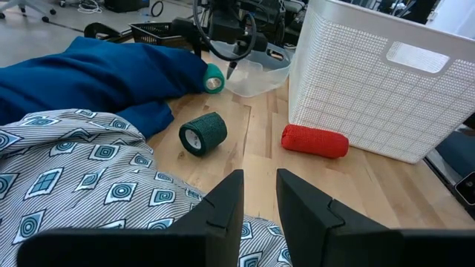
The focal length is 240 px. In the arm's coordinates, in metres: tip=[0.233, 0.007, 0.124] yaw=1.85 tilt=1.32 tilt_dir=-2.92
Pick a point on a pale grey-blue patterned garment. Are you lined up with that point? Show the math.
Pale grey-blue patterned garment: pixel (83, 181)
Going straight down, the gripper lands: below the image
Error right in the image ≈ -0.104 m
Error up in the image ≈ 0.036 m
Image right, in the arm's axes = (cos(yaw), sin(yaw)) = (cos(1.85), sin(1.85)) = (-0.276, 0.961)
Image up, in the arm's axes = (-sin(yaw), cos(yaw)) = (-0.961, -0.276)
Move = error right × image right + error up × image up = -0.104 × (-0.276, 0.961) + 0.036 × (-0.961, -0.276) = (-0.006, -0.110) m
Target = tip + move = (0.233, 0.007) + (-0.006, -0.110) = (0.227, -0.103) m
Distance to move = √((-0.006)² + (-0.110)²) = 0.110 m
Lined up (within 0.02 m)? 0.110 ≥ 0.02, so no
